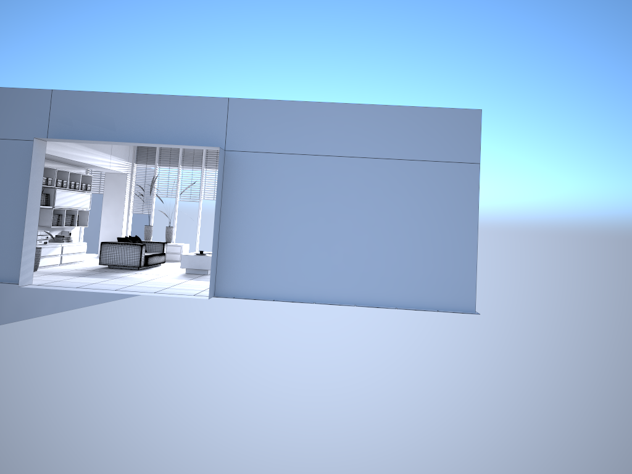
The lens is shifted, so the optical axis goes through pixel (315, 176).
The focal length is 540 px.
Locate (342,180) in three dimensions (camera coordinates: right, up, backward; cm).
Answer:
(40, -6, -830)

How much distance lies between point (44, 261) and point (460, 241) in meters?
7.97

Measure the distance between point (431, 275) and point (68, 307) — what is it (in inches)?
692

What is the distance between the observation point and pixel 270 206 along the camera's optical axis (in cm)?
831

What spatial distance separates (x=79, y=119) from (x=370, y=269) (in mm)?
5100

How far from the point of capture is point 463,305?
8.04m

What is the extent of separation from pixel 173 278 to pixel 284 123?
3936 mm

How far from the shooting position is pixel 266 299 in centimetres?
817

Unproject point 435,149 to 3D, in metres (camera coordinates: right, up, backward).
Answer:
(1.82, 0.42, -8.27)

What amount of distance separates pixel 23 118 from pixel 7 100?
409 millimetres

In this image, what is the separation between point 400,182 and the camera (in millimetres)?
8253

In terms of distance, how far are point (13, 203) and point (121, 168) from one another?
567cm

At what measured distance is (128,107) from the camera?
8.55m

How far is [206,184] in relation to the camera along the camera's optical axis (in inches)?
583

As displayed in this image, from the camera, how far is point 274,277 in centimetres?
820

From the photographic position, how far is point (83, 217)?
43.0ft

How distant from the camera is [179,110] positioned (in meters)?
8.51

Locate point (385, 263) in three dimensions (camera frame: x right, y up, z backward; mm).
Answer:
(1040, -1309, -8150)
